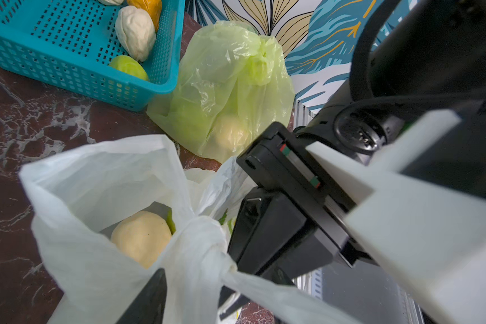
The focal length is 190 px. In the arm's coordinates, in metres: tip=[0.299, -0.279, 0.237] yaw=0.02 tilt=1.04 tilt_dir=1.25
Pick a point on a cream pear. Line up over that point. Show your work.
Cream pear: pixel (141, 237)
Going straight down, the gripper lands at: (219, 274)
Error right in the image ≈ -0.017 m
Error up in the image ≈ 0.037 m
Image right, in the arm's axes = (cos(yaw), sin(yaw)) = (cos(0.02), sin(0.02)) = (1.000, 0.020)
Image up, in the arm's axes = (-sin(yaw), cos(yaw)) = (-0.020, 1.000)
Move = error right × image right + error up × image up = -0.017 × (1.000, 0.020) + 0.037 × (-0.020, 1.000) = (-0.018, 0.037) m
Goal = tip + move = (0.299, -0.279) + (-0.018, 0.037) = (0.281, -0.242) m
Length of the move = √((-0.018)² + 0.037²) = 0.041 m
Already lined up (within 0.02 m)? 0.041 ≥ 0.02, so no
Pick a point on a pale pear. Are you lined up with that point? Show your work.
Pale pear: pixel (230, 134)
Going straight down, the gripper lands at: (219, 274)
Error right in the image ≈ 0.111 m
Error up in the image ≈ 0.221 m
Image right, in the arm's axes = (cos(yaw), sin(yaw)) = (cos(0.02), sin(0.02)) = (1.000, 0.020)
Image up, in the arm's axes = (-sin(yaw), cos(yaw)) = (-0.020, 1.000)
Move = error right × image right + error up × image up = 0.111 × (1.000, 0.020) + 0.221 × (-0.020, 1.000) = (0.107, 0.223) m
Goal = tip + move = (0.299, -0.279) + (0.107, 0.223) = (0.406, -0.056) m
Length of the move = √(0.107² + 0.223²) = 0.247 m
Lined up (within 0.02 m)? 0.247 ≥ 0.02, so no
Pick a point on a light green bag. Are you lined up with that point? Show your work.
Light green bag: pixel (227, 96)
Going straight down, the gripper lands at: (219, 274)
Error right in the image ≈ 0.074 m
Error up in the image ≈ 0.248 m
Image right, in the arm's axes = (cos(yaw), sin(yaw)) = (cos(0.02), sin(0.02)) = (1.000, 0.020)
Image up, in the arm's axes = (-sin(yaw), cos(yaw)) = (-0.020, 1.000)
Move = error right × image right + error up × image up = 0.074 × (1.000, 0.020) + 0.248 × (-0.020, 1.000) = (0.069, 0.249) m
Goal = tip + move = (0.299, -0.279) + (0.069, 0.249) = (0.368, -0.030) m
Length of the move = √(0.069² + 0.249²) = 0.258 m
Lined up (within 0.02 m)? 0.258 ≥ 0.02, so no
